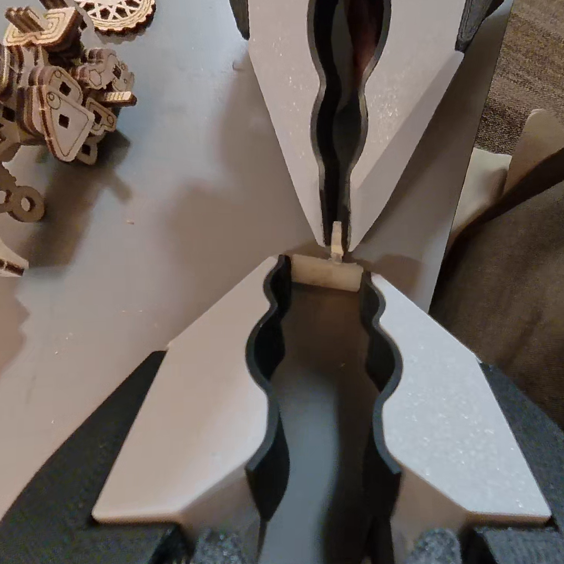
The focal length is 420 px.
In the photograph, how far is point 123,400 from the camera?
0.281ft

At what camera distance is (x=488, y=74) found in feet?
0.637

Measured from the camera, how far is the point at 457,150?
0.179m

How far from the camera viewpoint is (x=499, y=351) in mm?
147

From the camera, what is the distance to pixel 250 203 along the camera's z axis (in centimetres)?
16.1

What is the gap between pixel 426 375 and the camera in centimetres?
8.5

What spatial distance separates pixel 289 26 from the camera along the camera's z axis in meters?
0.123

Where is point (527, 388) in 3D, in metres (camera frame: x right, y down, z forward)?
(0.086, 0.037, 0.134)

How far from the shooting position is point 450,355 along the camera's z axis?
90mm

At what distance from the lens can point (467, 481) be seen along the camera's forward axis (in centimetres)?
6.3
